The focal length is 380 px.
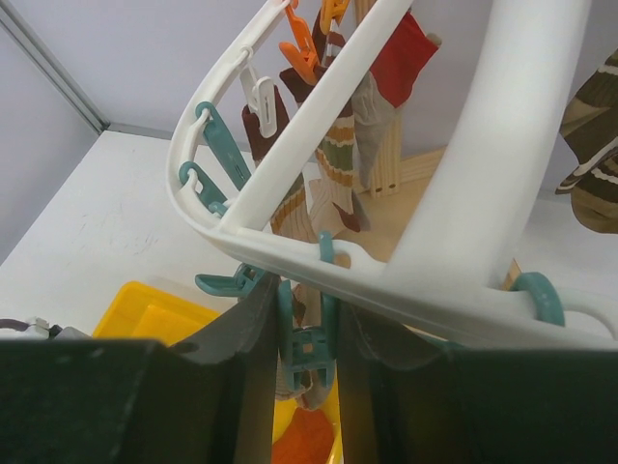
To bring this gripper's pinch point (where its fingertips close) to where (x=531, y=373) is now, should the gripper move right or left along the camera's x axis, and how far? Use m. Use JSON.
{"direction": "right", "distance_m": 0.021}

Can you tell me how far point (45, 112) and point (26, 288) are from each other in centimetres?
36.6

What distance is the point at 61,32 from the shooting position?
669mm

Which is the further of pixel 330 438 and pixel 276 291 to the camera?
pixel 330 438

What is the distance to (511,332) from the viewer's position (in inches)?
3.75

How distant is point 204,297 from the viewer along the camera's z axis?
1.942 ft

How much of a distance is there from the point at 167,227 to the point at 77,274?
0.173m

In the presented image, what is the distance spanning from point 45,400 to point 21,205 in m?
0.928

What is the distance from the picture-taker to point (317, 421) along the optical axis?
1.486 feet

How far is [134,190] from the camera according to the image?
2.420 feet

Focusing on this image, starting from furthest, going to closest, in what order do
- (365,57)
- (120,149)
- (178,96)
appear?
(120,149) > (178,96) > (365,57)

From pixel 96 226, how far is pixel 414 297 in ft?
2.434

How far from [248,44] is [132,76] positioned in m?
0.565

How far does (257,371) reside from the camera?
0.081 meters

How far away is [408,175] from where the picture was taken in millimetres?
632

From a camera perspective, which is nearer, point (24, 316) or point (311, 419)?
point (311, 419)

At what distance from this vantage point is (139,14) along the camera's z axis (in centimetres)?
58.3

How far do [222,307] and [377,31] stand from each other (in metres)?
0.475

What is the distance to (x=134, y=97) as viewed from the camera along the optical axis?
0.759 metres

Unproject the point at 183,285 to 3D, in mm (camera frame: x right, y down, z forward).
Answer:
(-205, 79, 609)

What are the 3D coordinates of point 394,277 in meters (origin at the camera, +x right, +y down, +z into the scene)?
(0.024, 0.012, 0.109)

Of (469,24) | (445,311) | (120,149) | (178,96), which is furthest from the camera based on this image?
(120,149)

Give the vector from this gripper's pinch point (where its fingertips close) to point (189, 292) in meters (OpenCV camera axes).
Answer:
(-0.191, 0.071, 0.452)

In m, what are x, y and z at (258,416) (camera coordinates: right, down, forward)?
(-0.012, 0.040, 0.084)

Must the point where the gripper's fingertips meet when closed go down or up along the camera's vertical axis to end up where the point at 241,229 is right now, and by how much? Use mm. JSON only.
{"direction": "up", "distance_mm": 20}

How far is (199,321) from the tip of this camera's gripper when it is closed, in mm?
443

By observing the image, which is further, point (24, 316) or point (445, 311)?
point (24, 316)
